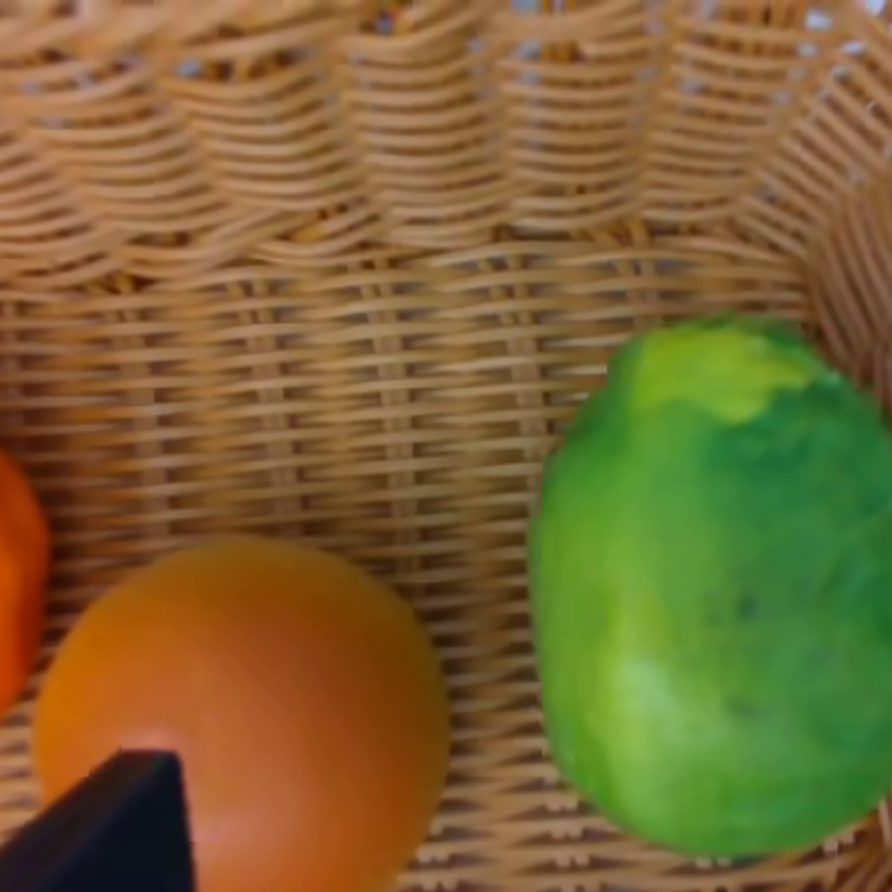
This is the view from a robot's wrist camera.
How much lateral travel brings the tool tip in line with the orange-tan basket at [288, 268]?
left by 5.3 cm
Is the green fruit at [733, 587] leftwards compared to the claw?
no
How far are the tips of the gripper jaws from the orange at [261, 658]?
9.0 cm
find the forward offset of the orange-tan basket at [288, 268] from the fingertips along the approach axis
13.8 cm
